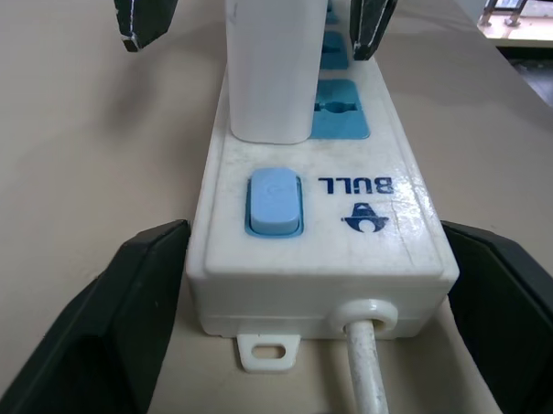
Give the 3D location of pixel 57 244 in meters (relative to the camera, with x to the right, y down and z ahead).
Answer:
(-0.068, 0.012, 0.111)

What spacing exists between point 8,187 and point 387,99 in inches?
5.28

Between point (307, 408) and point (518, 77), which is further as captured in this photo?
point (518, 77)

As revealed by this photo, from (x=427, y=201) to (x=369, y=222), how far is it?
0.018m

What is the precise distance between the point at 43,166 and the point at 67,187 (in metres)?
0.017

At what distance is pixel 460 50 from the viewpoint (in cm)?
21.3

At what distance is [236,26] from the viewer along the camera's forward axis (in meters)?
0.080

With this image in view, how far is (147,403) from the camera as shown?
7.0 centimetres

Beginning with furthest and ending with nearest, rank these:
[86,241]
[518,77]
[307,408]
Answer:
[518,77]
[86,241]
[307,408]

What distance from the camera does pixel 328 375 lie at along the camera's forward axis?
3.58 inches

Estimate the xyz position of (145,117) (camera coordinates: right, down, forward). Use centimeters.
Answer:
(-5.7, -3.9, 15.6)

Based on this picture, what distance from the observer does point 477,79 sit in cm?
19.0

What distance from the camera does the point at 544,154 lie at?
0.150m

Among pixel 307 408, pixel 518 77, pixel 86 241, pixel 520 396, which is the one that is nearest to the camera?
pixel 520 396

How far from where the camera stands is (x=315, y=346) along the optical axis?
95mm

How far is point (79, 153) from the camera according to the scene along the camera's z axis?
13.9 cm

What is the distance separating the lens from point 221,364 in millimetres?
91

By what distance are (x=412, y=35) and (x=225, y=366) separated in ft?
0.729

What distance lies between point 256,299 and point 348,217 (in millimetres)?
28

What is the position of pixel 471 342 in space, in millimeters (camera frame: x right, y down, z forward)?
(43, 30, 79)

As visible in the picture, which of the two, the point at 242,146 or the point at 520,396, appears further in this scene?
the point at 242,146

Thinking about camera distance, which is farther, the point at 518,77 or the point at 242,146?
the point at 518,77

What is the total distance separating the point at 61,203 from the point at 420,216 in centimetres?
11.3
